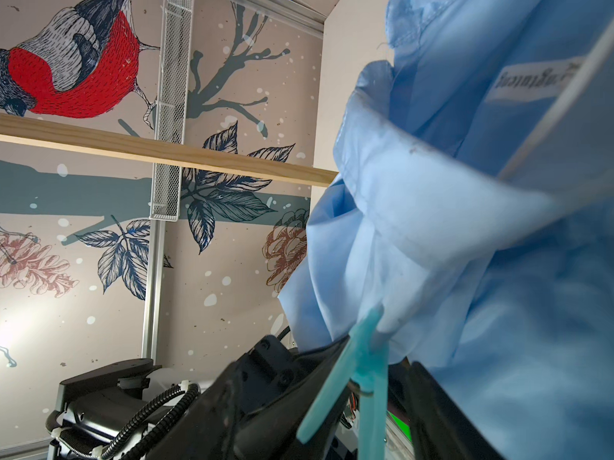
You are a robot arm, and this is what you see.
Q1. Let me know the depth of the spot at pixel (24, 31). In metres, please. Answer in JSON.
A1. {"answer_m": 0.54}

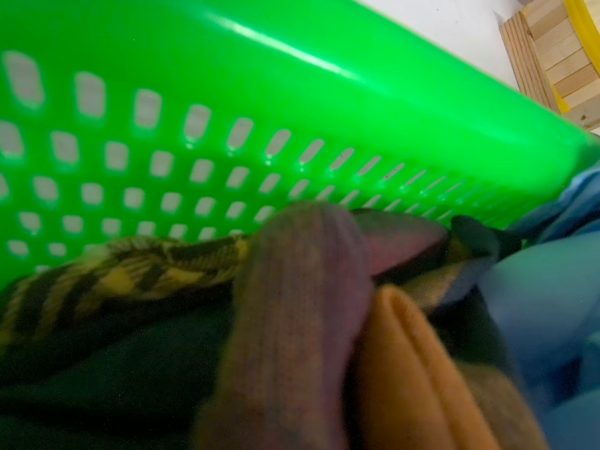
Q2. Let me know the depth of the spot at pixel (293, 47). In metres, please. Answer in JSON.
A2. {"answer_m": 0.06}

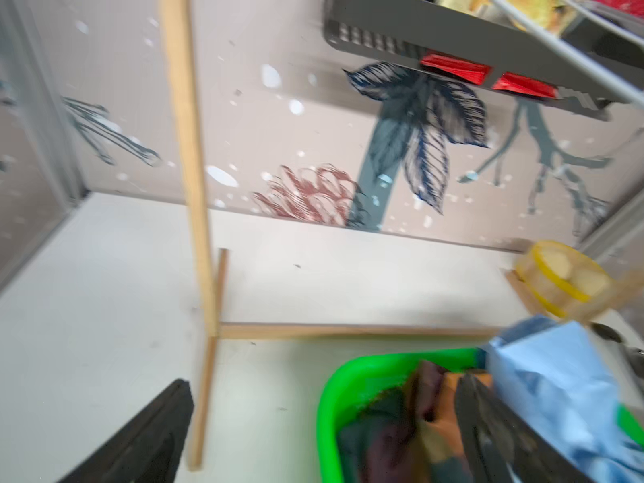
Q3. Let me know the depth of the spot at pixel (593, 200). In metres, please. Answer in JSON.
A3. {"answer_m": 0.67}

